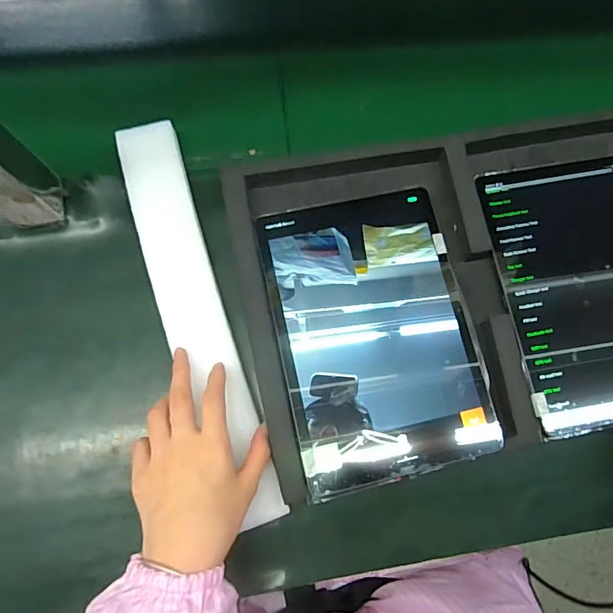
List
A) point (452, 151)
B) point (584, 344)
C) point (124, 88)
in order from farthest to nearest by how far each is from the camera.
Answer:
point (124, 88) → point (452, 151) → point (584, 344)

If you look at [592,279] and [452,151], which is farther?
[452,151]

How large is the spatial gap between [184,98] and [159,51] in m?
0.062

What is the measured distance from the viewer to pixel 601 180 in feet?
1.415

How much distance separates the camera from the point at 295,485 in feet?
1.232

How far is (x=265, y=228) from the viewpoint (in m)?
0.448

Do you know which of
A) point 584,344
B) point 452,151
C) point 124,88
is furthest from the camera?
point 124,88

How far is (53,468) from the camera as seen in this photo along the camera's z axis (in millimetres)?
426

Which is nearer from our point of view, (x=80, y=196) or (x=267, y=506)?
(x=267, y=506)

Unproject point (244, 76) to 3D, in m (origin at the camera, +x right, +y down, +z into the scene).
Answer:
(-0.055, -0.229, 0.520)

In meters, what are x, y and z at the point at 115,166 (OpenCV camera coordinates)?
(-0.168, -0.125, 0.483)

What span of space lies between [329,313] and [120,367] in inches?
7.46

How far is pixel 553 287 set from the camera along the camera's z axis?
40.7cm

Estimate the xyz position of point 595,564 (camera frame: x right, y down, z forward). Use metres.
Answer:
(0.677, 0.603, 0.946)

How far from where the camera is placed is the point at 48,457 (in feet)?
1.409

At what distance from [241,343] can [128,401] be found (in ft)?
0.358

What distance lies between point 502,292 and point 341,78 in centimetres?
27.9

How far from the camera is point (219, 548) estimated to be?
1.088ft

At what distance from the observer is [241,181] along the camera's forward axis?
1.450 ft

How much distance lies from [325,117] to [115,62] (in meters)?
0.206

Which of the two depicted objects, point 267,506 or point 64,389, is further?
point 64,389

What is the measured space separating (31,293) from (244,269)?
19.7 cm

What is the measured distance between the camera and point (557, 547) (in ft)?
3.236
